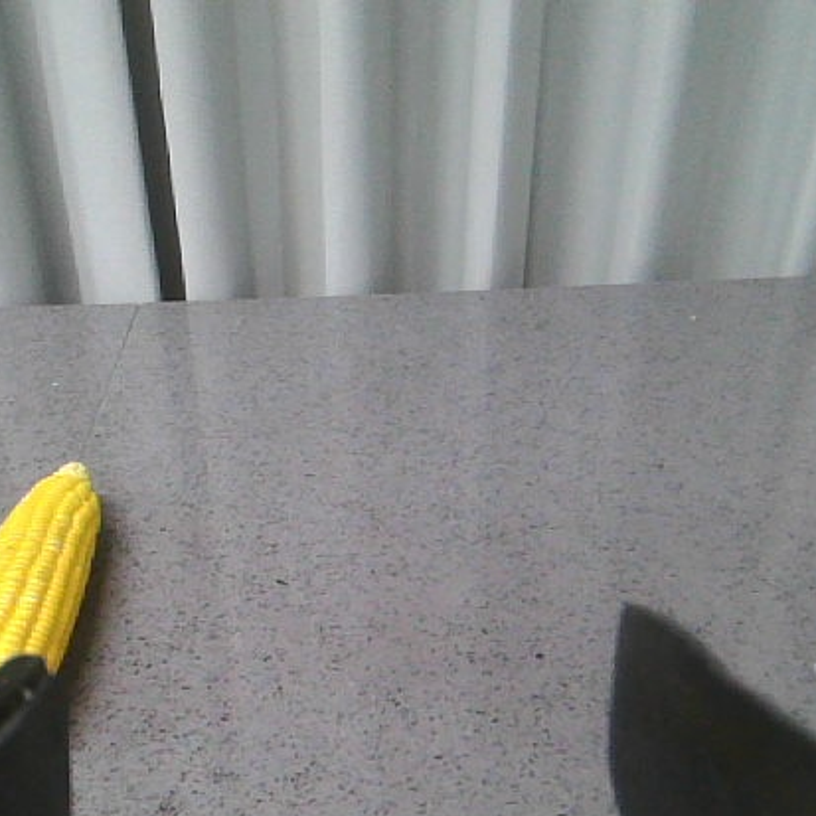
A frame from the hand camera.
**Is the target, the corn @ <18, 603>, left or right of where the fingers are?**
left

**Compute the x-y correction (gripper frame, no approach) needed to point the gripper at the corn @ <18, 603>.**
0.128 m to the left, 0.123 m down

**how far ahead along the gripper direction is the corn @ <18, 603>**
0.245 m

